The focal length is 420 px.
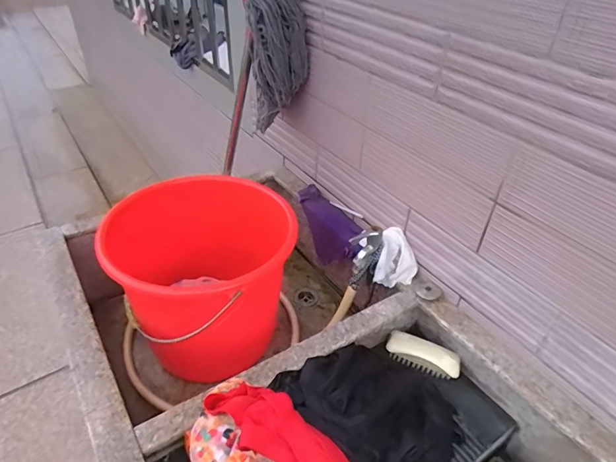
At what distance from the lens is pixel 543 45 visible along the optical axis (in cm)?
49.1

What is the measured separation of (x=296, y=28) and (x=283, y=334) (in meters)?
0.639

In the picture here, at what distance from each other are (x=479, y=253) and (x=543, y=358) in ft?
0.593

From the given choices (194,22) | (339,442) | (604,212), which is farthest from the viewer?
(194,22)

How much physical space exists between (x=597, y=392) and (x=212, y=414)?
1.731 feet

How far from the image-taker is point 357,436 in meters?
0.560

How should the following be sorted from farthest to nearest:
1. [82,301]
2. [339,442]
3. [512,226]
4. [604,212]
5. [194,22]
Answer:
[194,22] → [82,301] → [512,226] → [339,442] → [604,212]

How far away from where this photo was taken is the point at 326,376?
0.635 meters

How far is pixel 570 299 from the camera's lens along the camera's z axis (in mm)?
583

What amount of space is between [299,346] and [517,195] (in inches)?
15.57

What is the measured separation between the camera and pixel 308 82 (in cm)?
88.0

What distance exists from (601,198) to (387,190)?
38.0 cm

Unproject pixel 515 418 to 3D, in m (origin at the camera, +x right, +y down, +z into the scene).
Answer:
(0.346, 0.311, 0.701)

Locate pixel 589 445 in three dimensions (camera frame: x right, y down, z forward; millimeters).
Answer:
(380, 290, 569)

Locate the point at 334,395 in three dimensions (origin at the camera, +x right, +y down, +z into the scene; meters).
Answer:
(0.038, 0.238, 0.611)

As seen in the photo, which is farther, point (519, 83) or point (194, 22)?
point (194, 22)

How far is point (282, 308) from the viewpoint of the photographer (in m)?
0.977

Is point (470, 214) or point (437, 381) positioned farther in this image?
point (437, 381)

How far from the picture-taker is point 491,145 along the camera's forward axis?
0.591 metres

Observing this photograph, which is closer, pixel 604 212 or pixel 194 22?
pixel 604 212

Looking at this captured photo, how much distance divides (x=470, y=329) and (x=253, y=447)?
0.413 m

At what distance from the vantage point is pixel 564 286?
1.921ft

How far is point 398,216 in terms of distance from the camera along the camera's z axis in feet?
2.678
